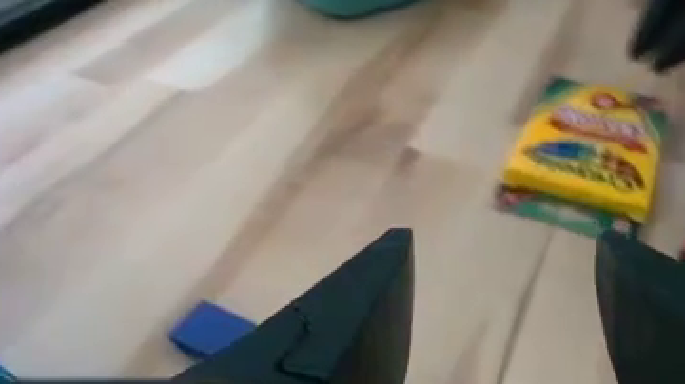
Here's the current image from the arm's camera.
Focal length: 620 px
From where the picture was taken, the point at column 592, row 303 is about 247 mm away.
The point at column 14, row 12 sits 440 mm from the camera.
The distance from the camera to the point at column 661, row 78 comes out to 365 mm.
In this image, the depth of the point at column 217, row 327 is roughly 248 mm.
